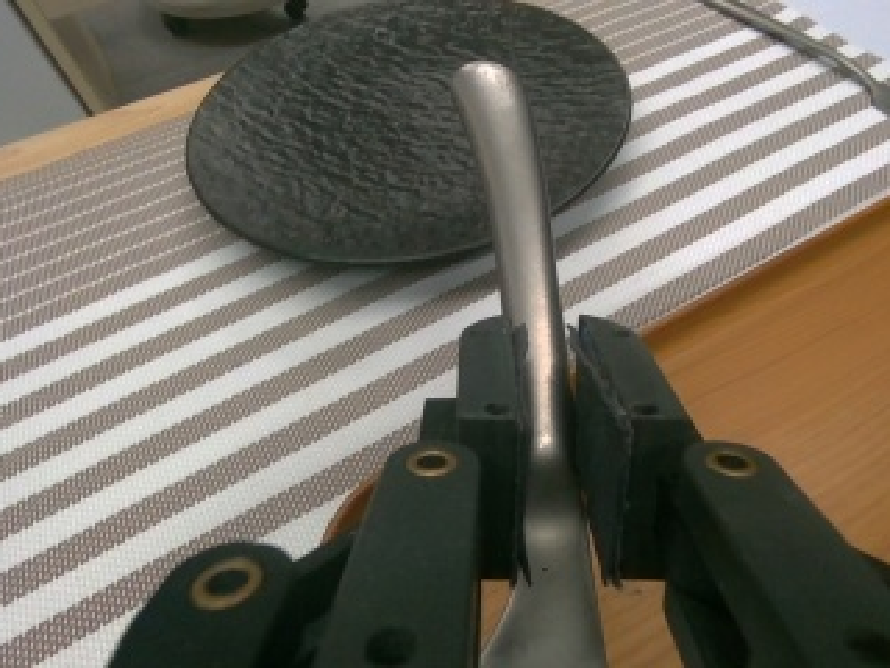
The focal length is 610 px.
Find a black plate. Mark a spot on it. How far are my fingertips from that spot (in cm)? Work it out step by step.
Where the fingertips would meet: pixel (534, 373), depth ≈ 11.4 cm
Black plate: pixel (332, 168), depth ≈ 28.0 cm
Forward = object depth − fingertip depth = 28.0 − 11.4 = 16.6 cm
Right of the fingertips ≈ -8.0 cm
Down from the fingertips ≈ -8.4 cm
Total distance = √(forward² + right² + down²) = √(16.6² + (-8.0)² + (-8.4)²) = 20.3 cm
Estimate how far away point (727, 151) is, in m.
0.280
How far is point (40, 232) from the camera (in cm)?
28.2
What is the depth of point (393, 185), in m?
0.271
